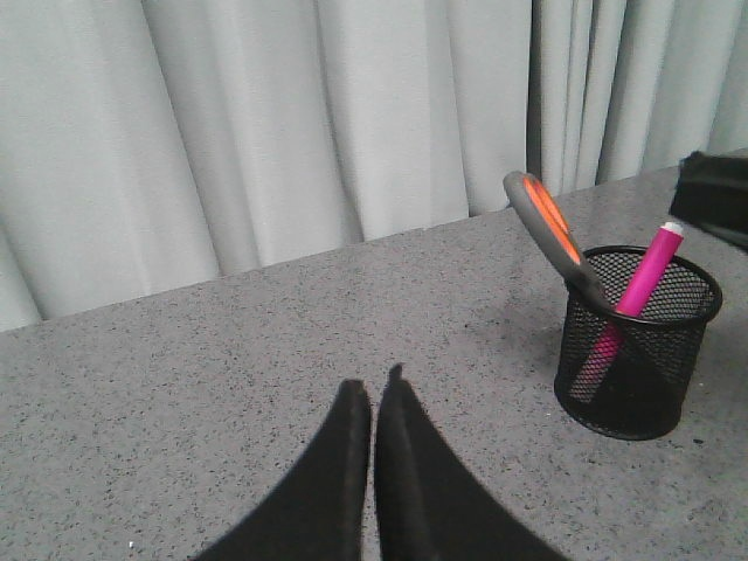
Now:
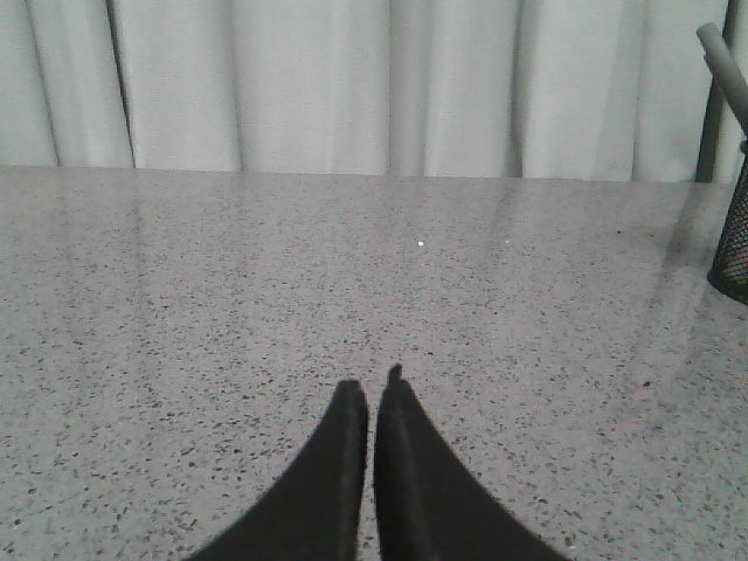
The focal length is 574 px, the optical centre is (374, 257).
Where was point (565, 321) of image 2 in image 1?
hidden
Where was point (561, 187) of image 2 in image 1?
[404, 251]
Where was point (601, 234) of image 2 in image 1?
[450, 334]
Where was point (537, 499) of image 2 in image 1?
out of view
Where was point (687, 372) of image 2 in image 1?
out of view
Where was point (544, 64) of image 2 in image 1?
[360, 127]
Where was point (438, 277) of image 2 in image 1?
hidden
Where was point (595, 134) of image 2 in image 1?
[427, 185]
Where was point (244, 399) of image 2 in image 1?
out of view
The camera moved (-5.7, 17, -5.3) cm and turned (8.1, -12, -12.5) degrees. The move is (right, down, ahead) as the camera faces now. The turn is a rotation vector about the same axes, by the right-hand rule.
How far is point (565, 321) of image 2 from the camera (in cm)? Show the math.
In image 1: hidden, so can't triangulate
Estimated depth ≈ 34.4 cm
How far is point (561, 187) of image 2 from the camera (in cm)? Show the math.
In image 1: (404, 251)
Lens distortion: small
Corrected for the turn = (404, 251) rotated by (-8.1, 12, 12.5) degrees = (519, 354)
Parallax in y = 354 − 187 = 167 px
Pixels from centre = 354 − 257 = 97 px
Depth = (focal length × move down − pixels from centre × move ahead) ÷ parallax = (574 × 17 − 97 × (-5.3)) ÷ 167 = (9758 − (-514.1)) ÷ 167 = 10272.1 ÷ 167 = 61.5 cm
